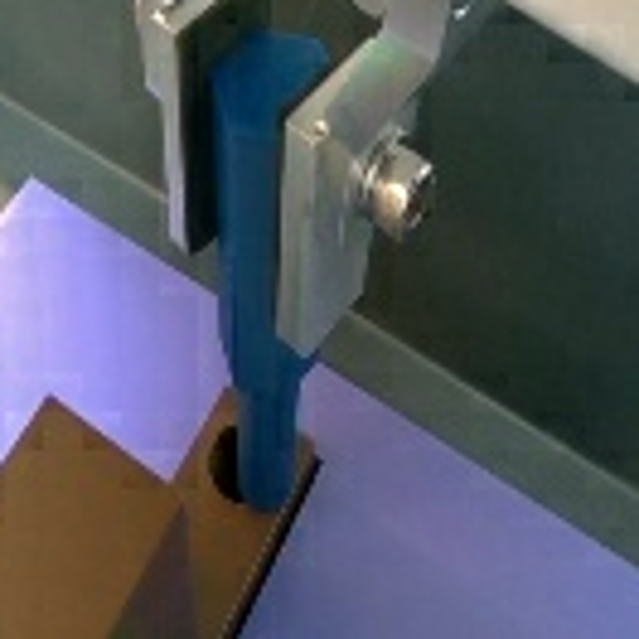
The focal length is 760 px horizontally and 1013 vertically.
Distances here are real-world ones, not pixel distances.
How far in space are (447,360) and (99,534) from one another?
0.680ft

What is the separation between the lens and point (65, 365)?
9.01 inches

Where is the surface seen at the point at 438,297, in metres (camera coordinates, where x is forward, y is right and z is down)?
(0.300, 0.045, -0.006)

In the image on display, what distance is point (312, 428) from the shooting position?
22.8 centimetres

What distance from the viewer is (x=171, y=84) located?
0.127 metres

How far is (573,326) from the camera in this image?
11.06 inches

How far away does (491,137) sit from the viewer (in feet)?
0.881

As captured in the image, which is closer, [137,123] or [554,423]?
[554,423]

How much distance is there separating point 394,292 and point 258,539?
0.129m

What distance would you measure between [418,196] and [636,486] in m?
0.211

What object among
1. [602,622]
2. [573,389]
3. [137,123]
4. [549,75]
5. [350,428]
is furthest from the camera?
[137,123]

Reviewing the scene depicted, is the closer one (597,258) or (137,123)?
(597,258)

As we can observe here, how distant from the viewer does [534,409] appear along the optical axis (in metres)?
0.299

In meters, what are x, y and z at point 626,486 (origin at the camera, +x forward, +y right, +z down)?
(0.292, 0.113, 0.047)

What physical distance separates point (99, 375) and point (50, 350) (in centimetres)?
1.8

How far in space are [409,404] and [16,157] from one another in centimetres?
19.8

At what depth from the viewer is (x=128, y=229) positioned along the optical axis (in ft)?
1.076

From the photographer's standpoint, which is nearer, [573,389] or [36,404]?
[36,404]

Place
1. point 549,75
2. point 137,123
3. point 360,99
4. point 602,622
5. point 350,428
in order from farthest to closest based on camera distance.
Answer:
point 137,123 > point 549,75 > point 350,428 > point 602,622 > point 360,99

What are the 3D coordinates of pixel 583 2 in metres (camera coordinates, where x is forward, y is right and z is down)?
(0.073, 0.023, -0.021)

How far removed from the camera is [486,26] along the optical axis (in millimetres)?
255

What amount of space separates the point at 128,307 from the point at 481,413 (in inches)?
5.55

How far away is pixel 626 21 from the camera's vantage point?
2.83 inches
